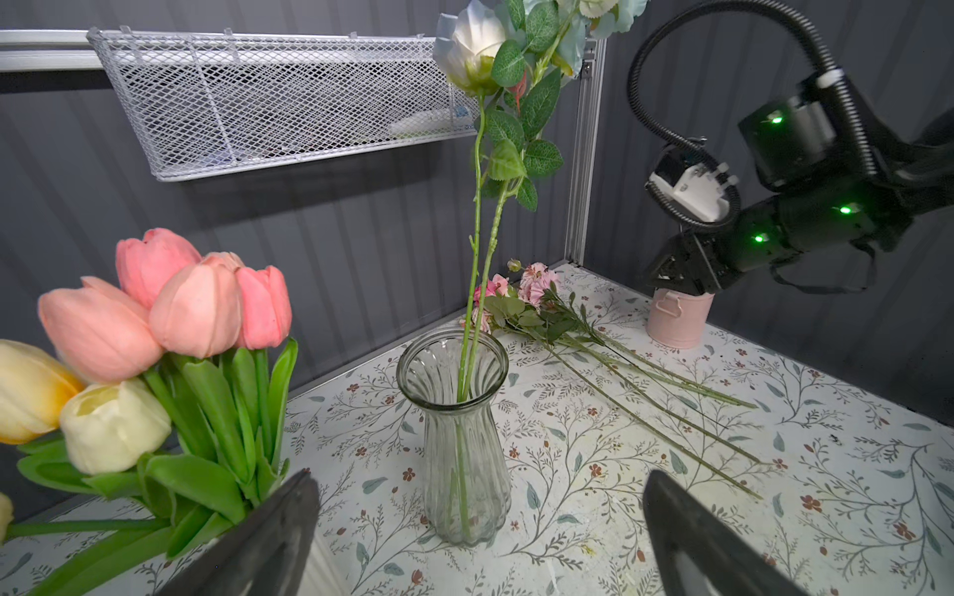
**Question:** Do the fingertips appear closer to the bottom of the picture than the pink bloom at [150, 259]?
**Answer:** yes

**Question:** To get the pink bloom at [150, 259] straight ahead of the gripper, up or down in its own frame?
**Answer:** up

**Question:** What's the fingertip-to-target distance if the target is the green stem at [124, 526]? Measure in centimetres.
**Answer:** 20.8

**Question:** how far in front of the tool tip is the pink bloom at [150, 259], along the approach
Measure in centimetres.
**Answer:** 8.9

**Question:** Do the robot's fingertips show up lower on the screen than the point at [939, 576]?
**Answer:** no

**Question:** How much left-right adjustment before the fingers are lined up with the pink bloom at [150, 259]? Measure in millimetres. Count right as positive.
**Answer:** -157

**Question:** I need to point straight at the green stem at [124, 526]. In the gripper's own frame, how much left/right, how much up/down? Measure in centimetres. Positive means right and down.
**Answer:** -18.3, 8.9

